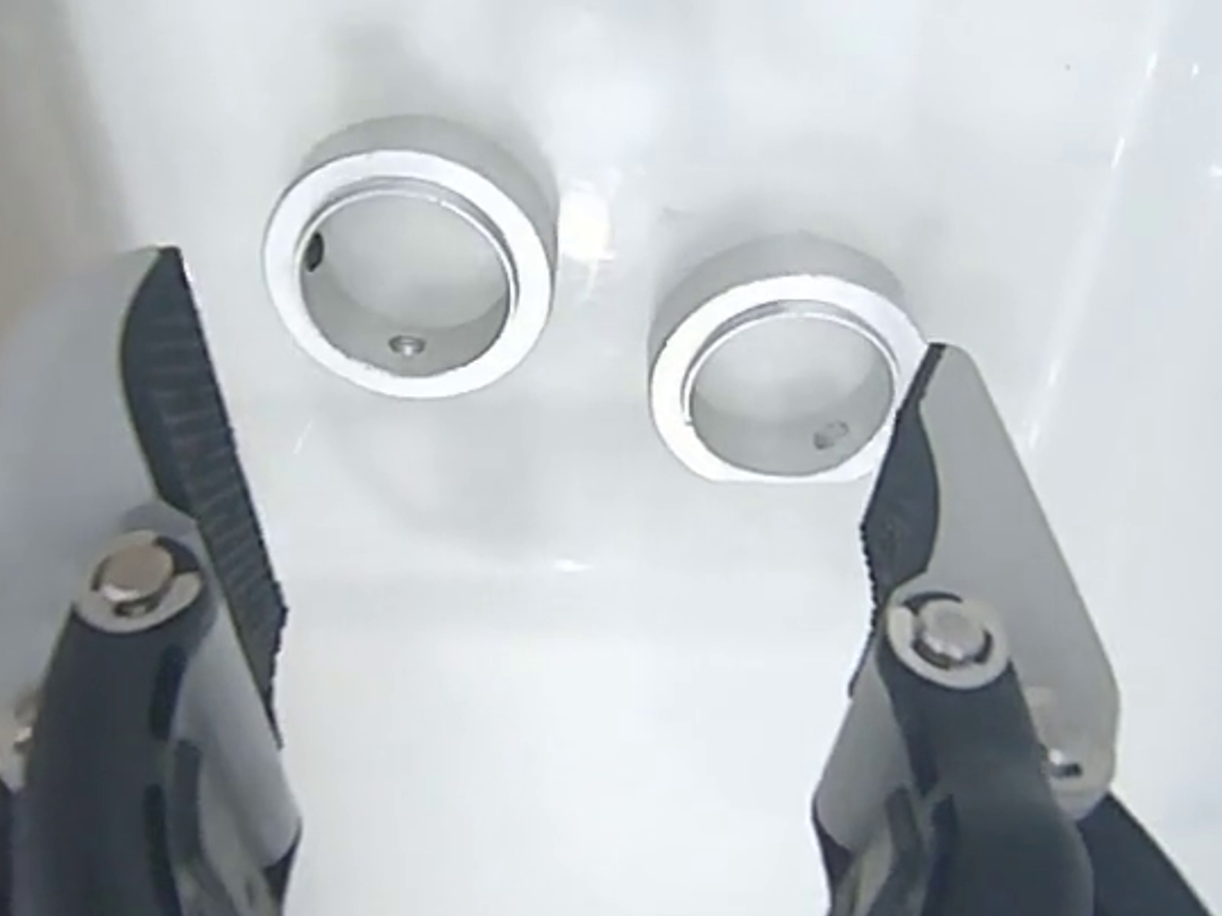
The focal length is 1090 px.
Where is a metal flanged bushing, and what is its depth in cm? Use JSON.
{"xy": [406, 248], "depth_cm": 19.5}
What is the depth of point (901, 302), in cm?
18.7
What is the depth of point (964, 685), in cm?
8.5
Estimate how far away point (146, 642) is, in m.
0.085
